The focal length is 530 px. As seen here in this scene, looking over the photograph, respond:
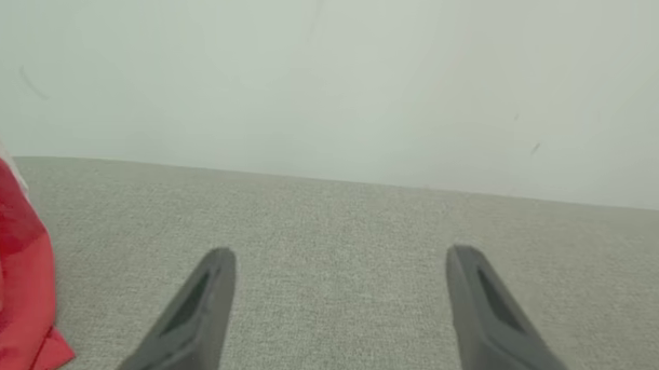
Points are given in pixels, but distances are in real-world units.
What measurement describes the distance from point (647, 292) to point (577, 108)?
1.075ft

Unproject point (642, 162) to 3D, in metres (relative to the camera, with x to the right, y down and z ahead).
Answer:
(0.374, -0.027, 0.624)

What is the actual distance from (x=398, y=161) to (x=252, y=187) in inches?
9.49

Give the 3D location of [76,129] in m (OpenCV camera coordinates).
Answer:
(-0.293, -0.063, 0.610)

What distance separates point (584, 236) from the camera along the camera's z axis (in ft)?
1.29

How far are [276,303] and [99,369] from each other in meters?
0.09

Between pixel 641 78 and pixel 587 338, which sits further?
pixel 641 78

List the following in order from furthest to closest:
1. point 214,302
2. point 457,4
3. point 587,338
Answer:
point 457,4 > point 587,338 > point 214,302

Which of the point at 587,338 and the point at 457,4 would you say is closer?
the point at 587,338

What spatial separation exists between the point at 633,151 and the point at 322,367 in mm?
539

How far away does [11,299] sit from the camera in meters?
0.24

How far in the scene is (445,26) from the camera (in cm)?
57.0

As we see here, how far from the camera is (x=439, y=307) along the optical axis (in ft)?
0.94

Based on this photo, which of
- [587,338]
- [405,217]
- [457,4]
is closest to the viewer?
[587,338]

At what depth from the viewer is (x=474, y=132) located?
61.2cm

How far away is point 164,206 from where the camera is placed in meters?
0.38

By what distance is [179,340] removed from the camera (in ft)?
0.26

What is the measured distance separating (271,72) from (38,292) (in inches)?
15.21

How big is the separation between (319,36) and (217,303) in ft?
1.69

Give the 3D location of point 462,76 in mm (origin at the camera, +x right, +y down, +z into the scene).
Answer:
(145, -118, 588)

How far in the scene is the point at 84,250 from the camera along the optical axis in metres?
0.32

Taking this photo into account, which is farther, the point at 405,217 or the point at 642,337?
the point at 405,217

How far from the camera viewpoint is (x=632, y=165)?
0.63 metres
